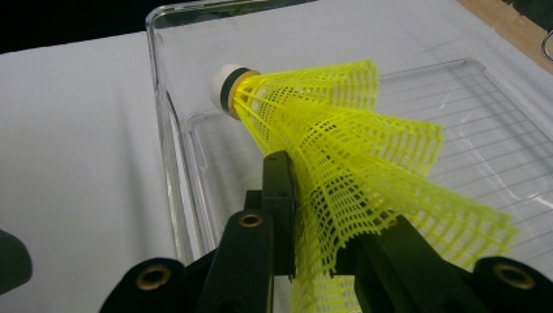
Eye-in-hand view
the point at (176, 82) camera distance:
8.4 in.
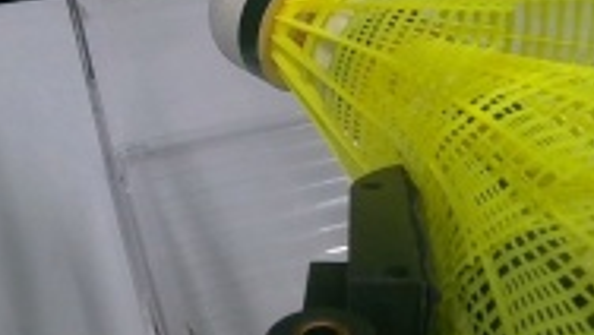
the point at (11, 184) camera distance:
9.9 in.
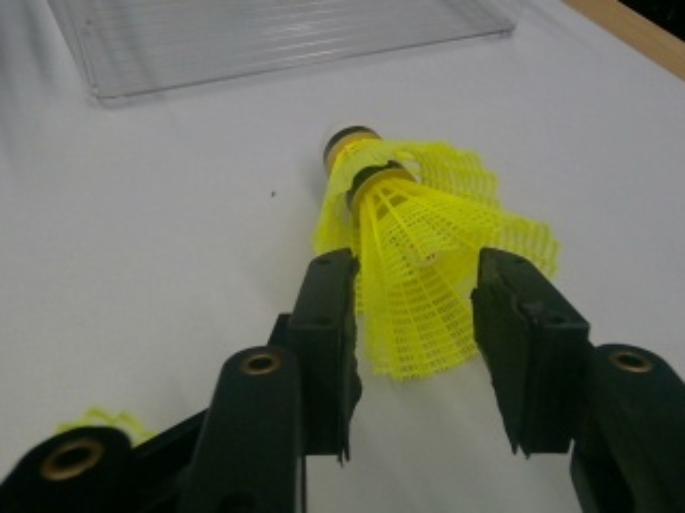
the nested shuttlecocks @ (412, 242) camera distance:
4.4 in.
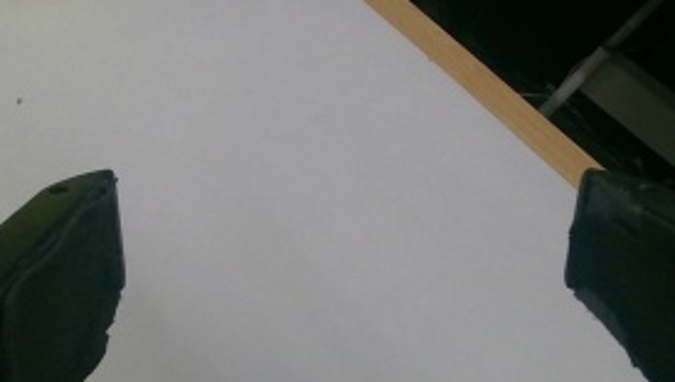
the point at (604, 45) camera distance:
57.8 in.
